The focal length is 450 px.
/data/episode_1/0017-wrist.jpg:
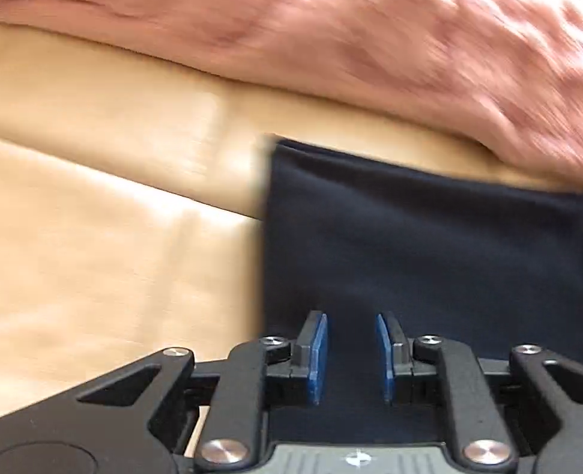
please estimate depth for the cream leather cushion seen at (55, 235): 21.1 centimetres
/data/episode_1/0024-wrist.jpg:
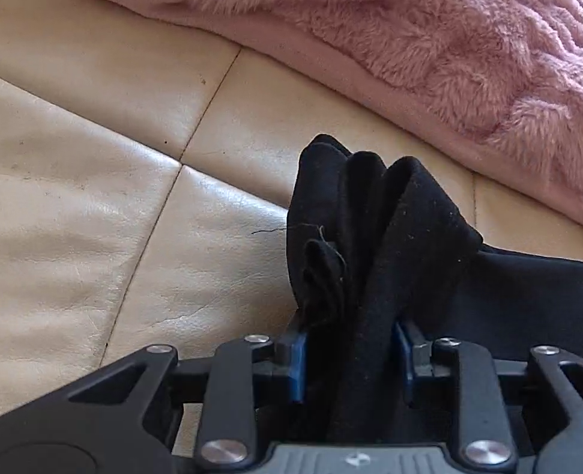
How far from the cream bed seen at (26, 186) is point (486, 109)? 30.6 centimetres
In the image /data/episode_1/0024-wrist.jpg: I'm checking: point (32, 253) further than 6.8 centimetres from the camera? yep
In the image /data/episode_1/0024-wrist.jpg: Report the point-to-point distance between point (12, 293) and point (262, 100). 17.3 centimetres
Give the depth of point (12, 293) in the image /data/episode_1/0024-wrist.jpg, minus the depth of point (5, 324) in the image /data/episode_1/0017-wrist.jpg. -2.7 centimetres
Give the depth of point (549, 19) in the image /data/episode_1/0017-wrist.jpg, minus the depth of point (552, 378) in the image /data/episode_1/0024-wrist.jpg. 26.6 centimetres
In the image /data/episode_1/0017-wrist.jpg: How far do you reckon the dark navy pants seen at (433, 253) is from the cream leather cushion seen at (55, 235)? 20.4 centimetres
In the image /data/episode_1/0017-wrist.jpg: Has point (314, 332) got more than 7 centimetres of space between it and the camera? yep
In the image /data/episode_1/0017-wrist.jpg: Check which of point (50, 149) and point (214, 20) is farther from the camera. point (214, 20)
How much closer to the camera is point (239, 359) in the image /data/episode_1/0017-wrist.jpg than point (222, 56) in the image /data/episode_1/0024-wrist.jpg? 16.0 centimetres
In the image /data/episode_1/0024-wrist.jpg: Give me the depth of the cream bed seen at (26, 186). 17.6 centimetres
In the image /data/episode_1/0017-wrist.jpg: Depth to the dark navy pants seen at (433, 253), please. 23.7 centimetres
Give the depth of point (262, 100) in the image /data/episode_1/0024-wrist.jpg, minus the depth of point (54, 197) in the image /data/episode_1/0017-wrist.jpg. 3.5 centimetres
